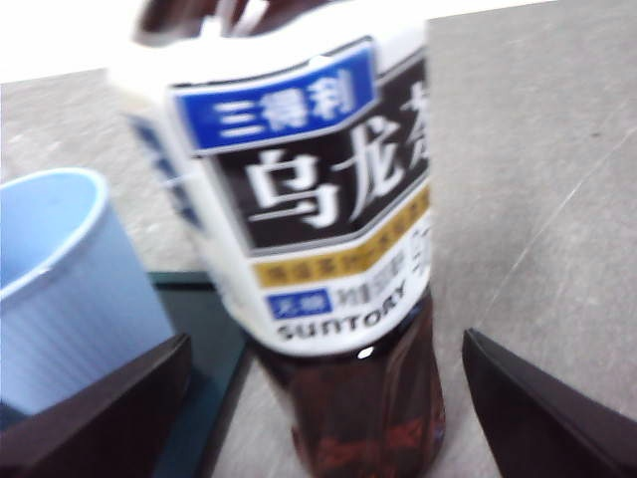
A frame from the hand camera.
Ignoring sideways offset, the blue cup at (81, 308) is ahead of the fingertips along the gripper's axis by 32 mm.
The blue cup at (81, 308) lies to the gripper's left.
